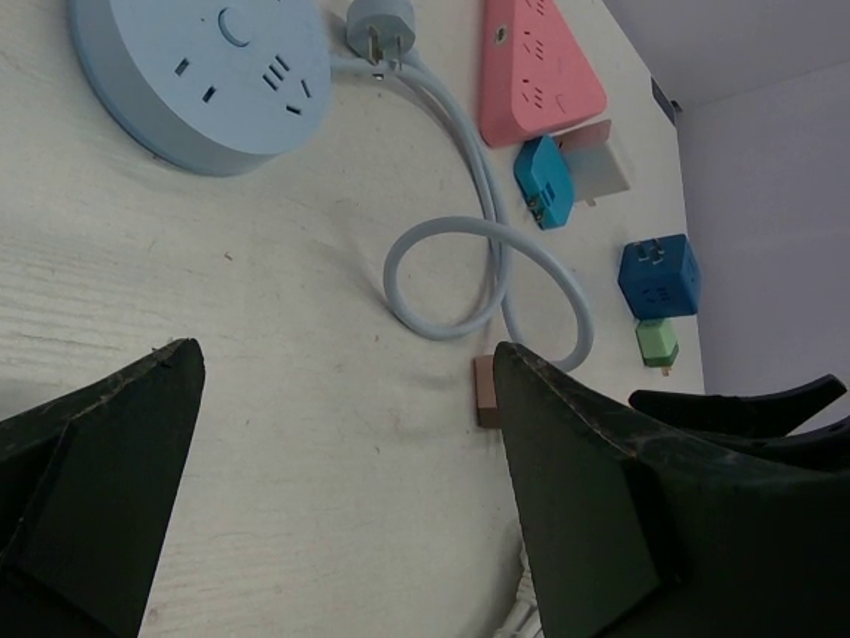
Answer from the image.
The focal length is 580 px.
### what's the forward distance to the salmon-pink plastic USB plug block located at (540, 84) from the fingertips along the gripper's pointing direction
Still 29.3 centimeters.

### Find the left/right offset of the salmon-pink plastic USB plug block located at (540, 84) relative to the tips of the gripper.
Roughly 12.7 centimeters to the right.

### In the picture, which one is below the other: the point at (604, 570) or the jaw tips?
In the picture, the point at (604, 570) is below the jaw tips.

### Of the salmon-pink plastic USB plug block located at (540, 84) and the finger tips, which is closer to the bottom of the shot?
The finger tips are nearer the bottom of the shot than the salmon-pink plastic USB plug block located at (540, 84).

